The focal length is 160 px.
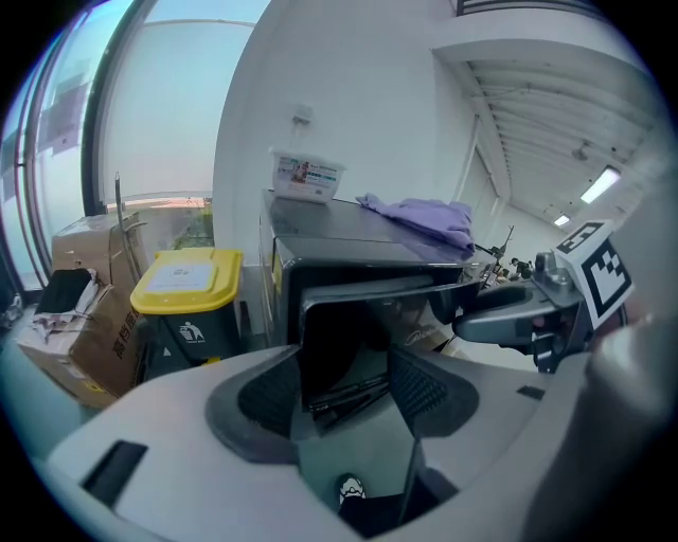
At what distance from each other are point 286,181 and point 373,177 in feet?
2.887

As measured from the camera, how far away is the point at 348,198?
956 millimetres

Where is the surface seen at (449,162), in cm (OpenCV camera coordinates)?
(114.7, -113.4, 131.1)

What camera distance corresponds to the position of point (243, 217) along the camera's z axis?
69.2 centimetres

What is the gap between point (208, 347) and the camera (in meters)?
0.492

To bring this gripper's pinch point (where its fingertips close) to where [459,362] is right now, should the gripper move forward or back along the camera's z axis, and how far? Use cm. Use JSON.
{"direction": "back", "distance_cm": 5.3}

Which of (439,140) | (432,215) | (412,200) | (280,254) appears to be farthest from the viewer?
(439,140)

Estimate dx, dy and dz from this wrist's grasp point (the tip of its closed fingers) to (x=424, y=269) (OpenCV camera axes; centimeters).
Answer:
(5.7, -5.3, 0.8)

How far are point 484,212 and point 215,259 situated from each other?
4.897m

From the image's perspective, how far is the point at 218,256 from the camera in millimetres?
566

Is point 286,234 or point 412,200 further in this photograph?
point 412,200

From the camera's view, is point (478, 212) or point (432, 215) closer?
point (432, 215)

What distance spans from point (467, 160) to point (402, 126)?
1.302 meters

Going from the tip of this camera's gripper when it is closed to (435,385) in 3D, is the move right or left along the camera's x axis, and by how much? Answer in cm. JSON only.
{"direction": "right", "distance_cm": 3.1}

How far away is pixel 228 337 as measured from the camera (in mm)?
504

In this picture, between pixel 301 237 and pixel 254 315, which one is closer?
pixel 301 237

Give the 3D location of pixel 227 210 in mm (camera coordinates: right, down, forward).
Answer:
(-540, -279, 633)

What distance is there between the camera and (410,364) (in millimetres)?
69

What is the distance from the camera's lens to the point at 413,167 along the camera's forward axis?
1.105 meters

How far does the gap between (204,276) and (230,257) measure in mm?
175

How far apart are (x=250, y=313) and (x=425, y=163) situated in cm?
174.7

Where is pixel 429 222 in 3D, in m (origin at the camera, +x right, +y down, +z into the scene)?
(0.178, -0.094, 0.292)

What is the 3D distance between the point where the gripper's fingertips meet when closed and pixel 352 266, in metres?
0.055

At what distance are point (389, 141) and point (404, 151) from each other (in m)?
0.176

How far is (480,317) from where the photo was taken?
0.389ft

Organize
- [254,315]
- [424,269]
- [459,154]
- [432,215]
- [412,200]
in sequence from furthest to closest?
[459,154]
[254,315]
[412,200]
[432,215]
[424,269]

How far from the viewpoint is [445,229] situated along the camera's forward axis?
0.270 meters
